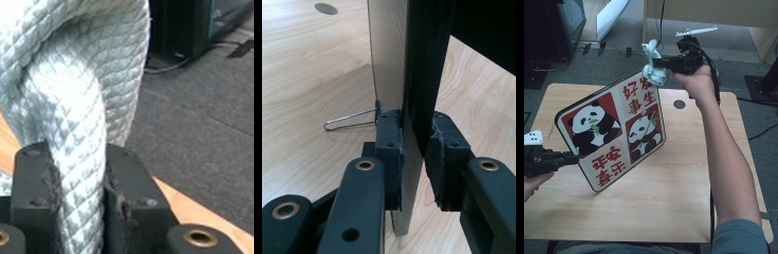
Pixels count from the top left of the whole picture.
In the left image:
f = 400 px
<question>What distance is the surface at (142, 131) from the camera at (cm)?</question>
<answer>143.1 centimeters.</answer>
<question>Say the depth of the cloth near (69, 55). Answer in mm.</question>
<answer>96 millimeters.</answer>
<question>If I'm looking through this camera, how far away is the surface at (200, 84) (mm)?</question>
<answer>1577 millimeters.</answer>
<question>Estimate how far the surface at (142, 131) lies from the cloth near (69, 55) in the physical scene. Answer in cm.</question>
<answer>133.7 centimeters.</answer>
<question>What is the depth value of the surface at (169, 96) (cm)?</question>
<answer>154.3 centimeters.</answer>
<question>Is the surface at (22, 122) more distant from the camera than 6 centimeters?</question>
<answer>Yes.</answer>
